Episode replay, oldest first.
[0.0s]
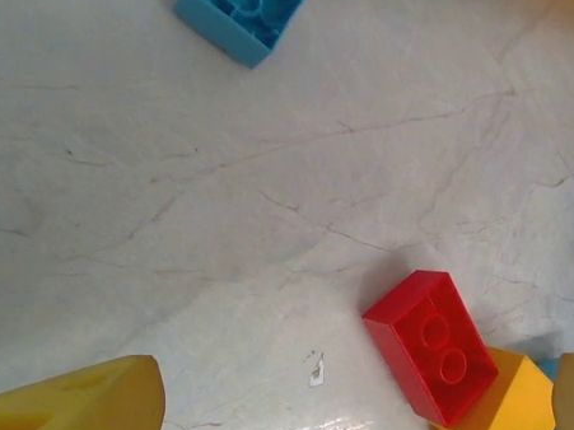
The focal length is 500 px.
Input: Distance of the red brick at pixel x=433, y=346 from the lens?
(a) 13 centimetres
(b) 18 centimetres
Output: b
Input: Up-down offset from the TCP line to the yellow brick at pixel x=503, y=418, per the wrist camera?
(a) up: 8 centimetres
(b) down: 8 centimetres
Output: b
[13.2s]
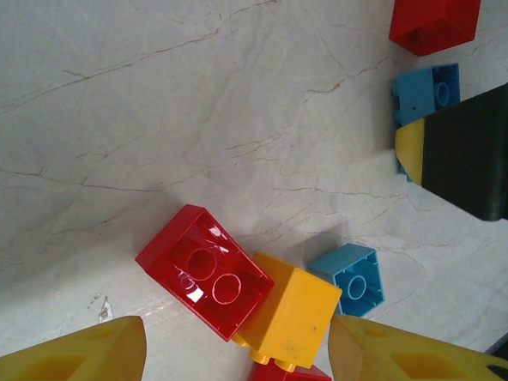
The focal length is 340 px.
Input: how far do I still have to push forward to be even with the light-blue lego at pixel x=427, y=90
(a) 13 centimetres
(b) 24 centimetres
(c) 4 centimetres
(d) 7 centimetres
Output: a
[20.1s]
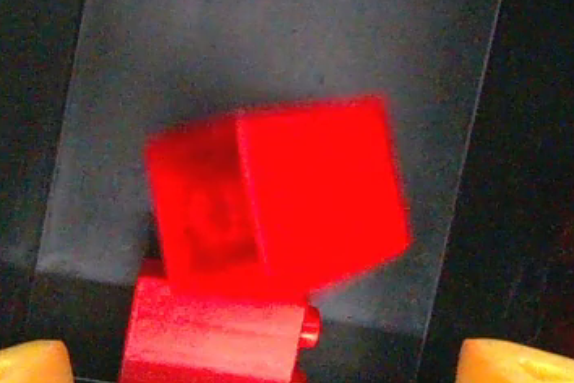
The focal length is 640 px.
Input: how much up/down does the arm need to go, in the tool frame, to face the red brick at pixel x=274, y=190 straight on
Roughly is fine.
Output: Up: 1 centimetre.
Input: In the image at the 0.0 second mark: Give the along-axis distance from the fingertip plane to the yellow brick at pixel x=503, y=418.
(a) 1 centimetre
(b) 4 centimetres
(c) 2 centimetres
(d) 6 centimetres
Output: d
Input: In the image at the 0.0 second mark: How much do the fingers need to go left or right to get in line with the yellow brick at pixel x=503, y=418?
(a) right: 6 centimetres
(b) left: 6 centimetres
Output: a
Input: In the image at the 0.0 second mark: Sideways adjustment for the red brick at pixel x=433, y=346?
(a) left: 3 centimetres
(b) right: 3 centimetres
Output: b
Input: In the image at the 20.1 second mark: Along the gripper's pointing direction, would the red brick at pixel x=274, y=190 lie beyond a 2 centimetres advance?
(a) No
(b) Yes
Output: b
